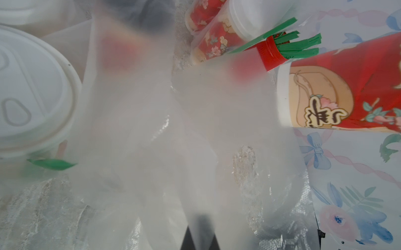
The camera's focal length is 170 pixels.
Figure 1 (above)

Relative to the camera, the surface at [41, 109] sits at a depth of 5 in.
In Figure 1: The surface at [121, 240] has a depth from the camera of 11 in.
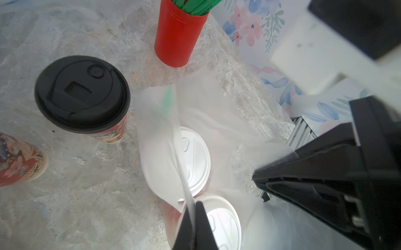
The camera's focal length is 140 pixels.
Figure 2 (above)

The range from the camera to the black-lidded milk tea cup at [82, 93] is 6 in.
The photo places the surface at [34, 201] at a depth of 9 in.
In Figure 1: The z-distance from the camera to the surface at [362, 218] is 23 in.
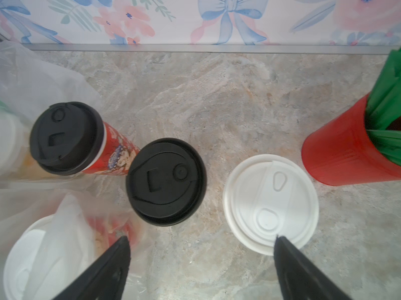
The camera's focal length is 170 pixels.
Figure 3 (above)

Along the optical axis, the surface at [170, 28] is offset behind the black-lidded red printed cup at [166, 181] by 9 in.
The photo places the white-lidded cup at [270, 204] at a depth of 6 in.
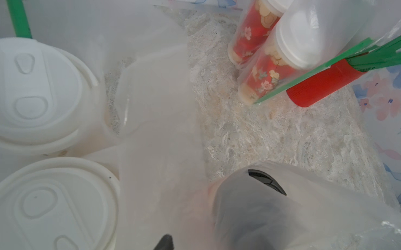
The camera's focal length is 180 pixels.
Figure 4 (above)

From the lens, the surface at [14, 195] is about 5 in away.
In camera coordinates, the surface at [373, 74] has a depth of 23 in.
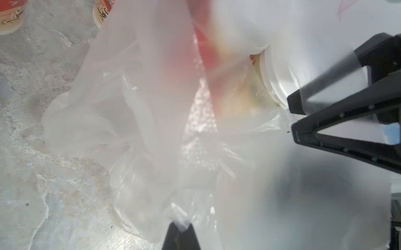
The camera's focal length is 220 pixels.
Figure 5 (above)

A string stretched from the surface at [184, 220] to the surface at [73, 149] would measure 8 in.
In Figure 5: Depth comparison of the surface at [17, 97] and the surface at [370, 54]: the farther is the surface at [17, 97].
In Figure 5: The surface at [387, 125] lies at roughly 6 in from the camera.
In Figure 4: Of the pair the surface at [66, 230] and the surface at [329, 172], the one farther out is the surface at [329, 172].
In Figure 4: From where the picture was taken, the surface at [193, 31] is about 18 in away.
